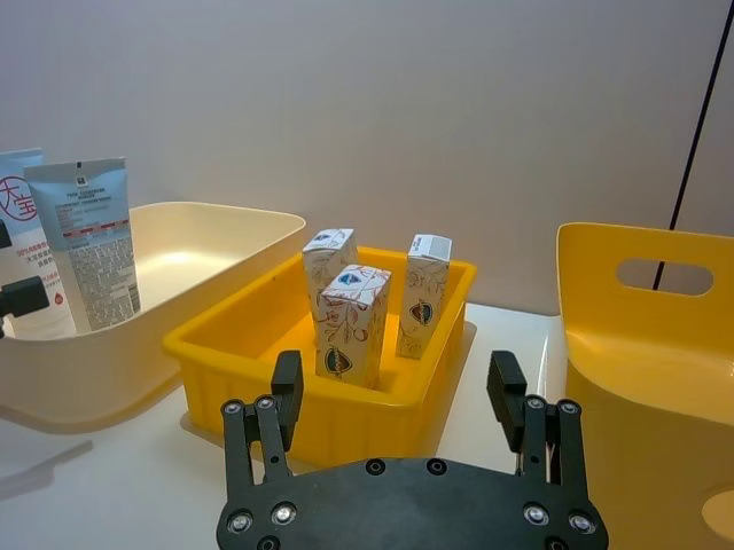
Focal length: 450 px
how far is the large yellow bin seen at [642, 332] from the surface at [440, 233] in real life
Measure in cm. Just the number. 22.9
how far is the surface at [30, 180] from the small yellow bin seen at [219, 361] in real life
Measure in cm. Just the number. 20.0
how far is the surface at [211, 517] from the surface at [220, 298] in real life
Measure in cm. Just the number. 18.7
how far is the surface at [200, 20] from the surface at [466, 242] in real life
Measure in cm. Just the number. 41.0
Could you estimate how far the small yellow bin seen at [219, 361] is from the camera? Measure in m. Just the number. 0.278
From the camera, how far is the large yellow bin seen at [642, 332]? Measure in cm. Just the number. 44.1
